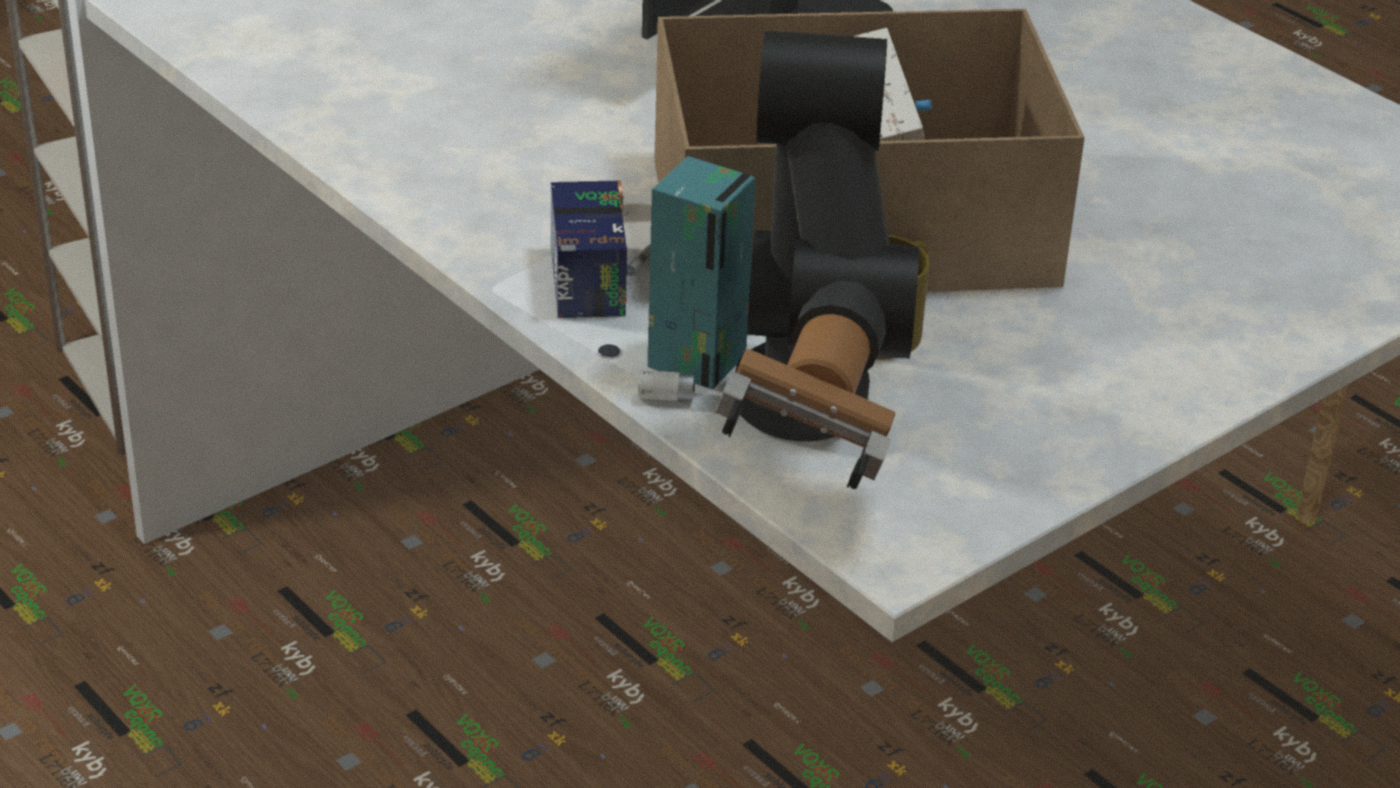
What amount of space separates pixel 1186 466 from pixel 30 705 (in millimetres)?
1561

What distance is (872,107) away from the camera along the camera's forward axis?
2040 mm

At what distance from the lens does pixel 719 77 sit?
2.588 metres

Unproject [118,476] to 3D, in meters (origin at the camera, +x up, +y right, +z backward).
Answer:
(-0.115, -0.808, -3.495)

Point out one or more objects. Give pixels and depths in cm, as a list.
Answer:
- battery [666,385]: 228.8 cm

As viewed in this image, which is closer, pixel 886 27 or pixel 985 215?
pixel 985 215

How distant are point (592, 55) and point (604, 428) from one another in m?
0.904

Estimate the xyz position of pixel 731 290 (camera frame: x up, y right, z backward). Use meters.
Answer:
(0.094, 0.029, -2.284)

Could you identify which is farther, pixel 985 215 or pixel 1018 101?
pixel 1018 101

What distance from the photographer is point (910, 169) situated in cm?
237.7

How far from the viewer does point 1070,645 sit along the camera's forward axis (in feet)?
10.751

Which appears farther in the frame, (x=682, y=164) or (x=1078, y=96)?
(x=1078, y=96)

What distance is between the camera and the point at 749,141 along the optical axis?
263.8cm

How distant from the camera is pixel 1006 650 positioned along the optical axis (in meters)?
3.265

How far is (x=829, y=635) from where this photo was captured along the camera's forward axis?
10.752 ft

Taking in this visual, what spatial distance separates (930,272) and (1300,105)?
590 mm

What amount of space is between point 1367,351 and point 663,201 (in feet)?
2.315

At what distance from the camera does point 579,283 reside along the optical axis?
7.820 ft
